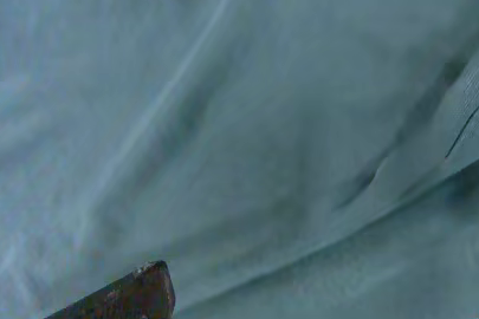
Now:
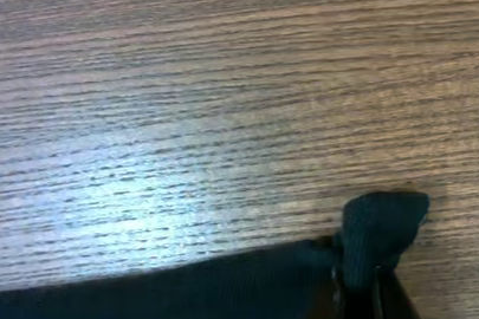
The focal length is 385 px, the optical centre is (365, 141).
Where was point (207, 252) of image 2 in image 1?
out of view
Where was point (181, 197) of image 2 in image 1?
out of view
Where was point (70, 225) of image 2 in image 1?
out of view
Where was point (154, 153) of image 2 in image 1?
out of view
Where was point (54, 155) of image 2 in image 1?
out of view
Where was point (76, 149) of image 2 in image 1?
out of view
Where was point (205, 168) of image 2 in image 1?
out of view
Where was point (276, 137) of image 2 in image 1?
out of view
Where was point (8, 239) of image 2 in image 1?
out of view
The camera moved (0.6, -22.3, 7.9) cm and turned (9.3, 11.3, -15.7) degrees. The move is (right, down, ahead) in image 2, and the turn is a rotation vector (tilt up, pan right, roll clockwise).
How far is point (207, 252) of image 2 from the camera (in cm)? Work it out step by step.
In image 1: out of view, so can't triangulate
Depth by eye: about 10.8 cm
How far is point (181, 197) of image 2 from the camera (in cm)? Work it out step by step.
In image 1: out of view, so can't triangulate
Depth by eye: about 11.1 cm
